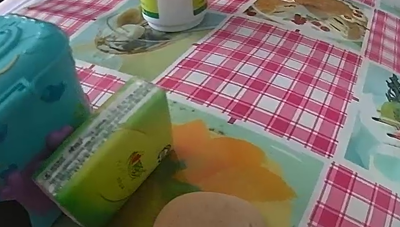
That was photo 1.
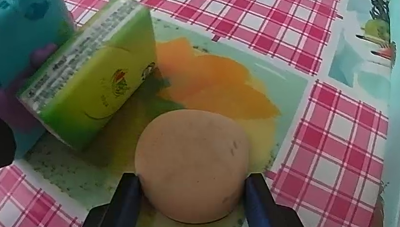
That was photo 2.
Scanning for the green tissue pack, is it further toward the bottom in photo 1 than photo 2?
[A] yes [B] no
[A]

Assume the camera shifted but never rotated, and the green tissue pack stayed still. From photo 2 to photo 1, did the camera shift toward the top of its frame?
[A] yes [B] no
[A]

